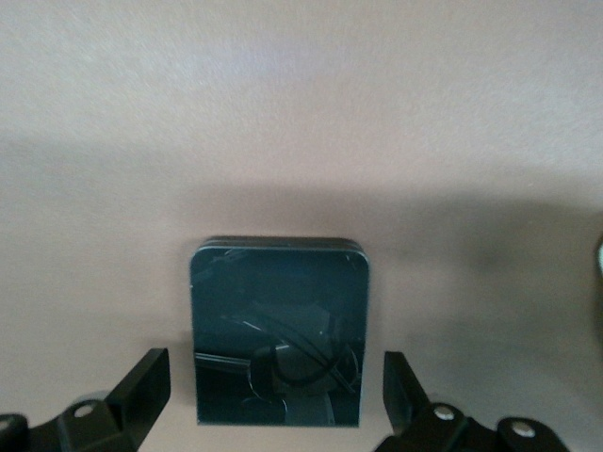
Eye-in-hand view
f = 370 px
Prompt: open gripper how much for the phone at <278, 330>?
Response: 7.1 cm

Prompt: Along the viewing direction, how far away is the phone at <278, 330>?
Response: 15.1 cm

